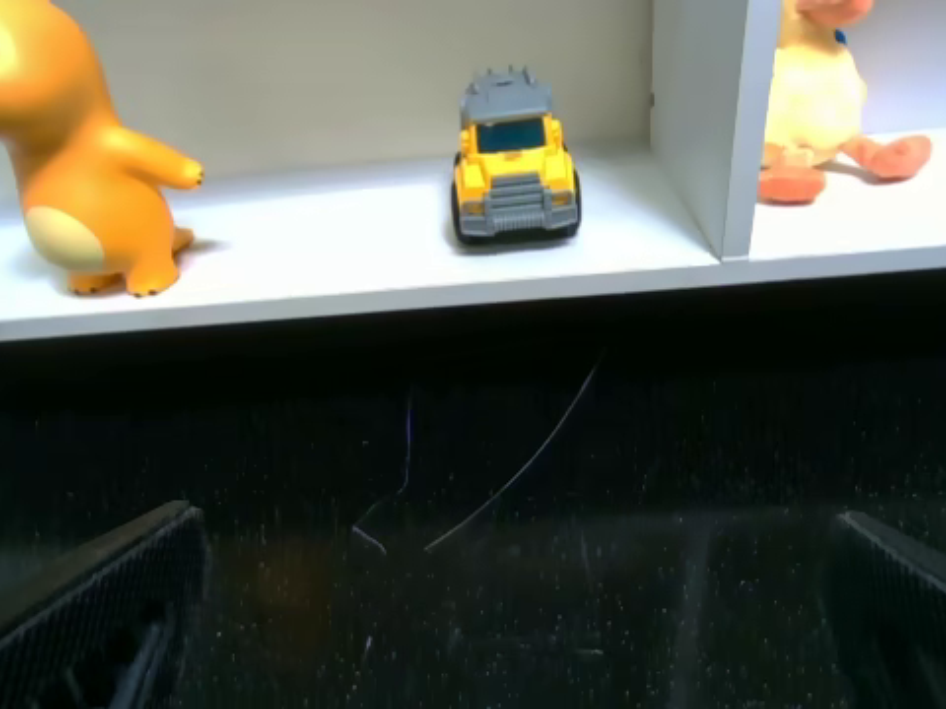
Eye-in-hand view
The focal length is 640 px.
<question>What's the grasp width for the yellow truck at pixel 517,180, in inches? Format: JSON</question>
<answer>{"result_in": 2.1}</answer>
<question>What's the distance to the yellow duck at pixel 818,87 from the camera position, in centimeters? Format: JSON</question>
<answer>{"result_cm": 33.3}</answer>
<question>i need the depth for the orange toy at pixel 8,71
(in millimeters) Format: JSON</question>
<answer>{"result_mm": 254}</answer>
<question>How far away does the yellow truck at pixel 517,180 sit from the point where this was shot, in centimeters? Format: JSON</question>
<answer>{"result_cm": 29.6}</answer>
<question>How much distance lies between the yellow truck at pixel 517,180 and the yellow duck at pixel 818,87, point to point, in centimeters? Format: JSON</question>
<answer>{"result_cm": 17.6}</answer>
